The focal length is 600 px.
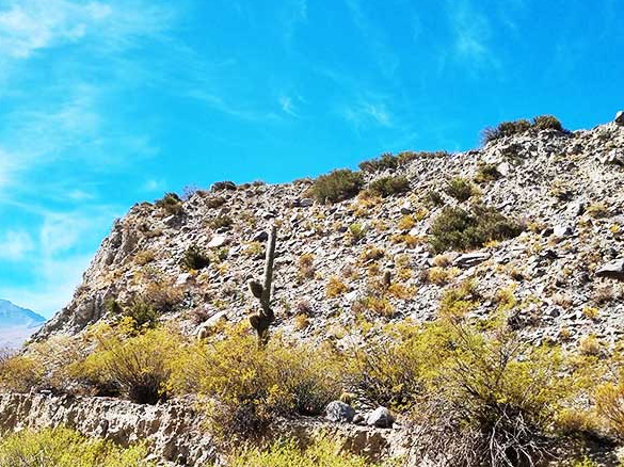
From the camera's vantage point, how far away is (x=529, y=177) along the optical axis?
63.4 feet

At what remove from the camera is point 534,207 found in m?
17.2

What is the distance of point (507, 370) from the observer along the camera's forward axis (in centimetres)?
683

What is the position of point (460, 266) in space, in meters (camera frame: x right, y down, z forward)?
(3.48, 0.85, 14.95)

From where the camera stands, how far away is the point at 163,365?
10.4 meters

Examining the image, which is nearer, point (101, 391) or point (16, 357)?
point (101, 391)

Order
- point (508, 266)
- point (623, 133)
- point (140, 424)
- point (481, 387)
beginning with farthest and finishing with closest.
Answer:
point (623, 133) → point (508, 266) → point (140, 424) → point (481, 387)

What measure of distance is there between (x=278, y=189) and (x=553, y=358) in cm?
1917

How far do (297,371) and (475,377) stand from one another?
3.11 meters

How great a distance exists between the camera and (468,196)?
19.2 metres

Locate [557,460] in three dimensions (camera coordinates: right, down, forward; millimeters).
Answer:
(2422, 2289, 6143)

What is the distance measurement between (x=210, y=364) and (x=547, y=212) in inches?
429

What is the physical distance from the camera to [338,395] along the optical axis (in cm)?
914

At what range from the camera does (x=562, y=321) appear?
11.4 m

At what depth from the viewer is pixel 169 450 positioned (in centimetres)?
868

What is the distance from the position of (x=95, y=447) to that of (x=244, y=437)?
247 centimetres

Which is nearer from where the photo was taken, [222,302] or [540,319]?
[540,319]

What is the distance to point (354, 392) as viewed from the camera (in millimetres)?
9356

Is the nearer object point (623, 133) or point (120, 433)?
point (120, 433)

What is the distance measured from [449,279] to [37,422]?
31.2ft

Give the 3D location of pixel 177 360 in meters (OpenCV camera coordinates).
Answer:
(-2.30, 2.19, 9.81)

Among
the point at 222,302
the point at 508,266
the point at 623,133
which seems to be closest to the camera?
the point at 508,266

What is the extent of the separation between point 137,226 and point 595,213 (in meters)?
16.7
